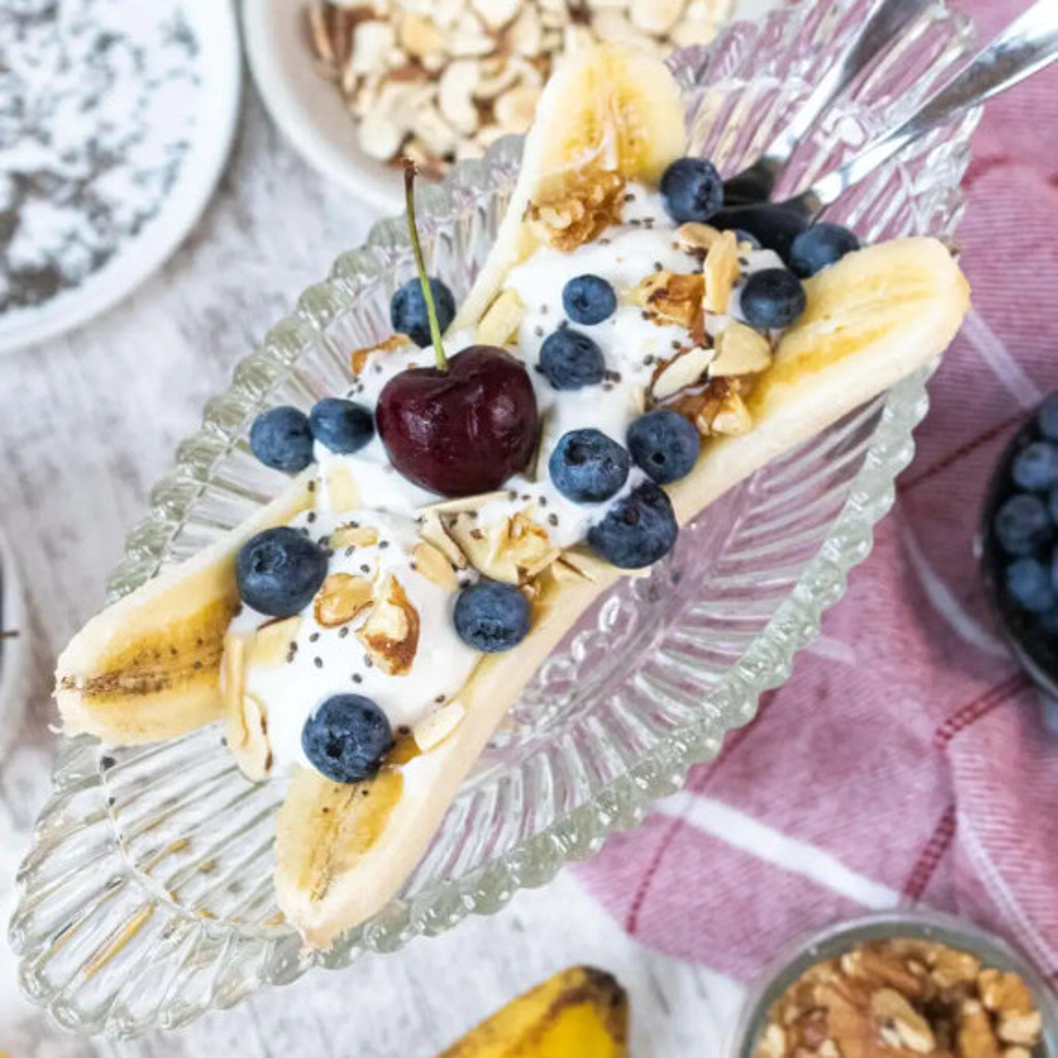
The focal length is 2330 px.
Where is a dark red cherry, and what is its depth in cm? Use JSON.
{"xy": [461, 422], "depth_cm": 36.7}
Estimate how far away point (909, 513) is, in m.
0.490
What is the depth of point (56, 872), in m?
0.386
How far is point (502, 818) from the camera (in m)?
0.417
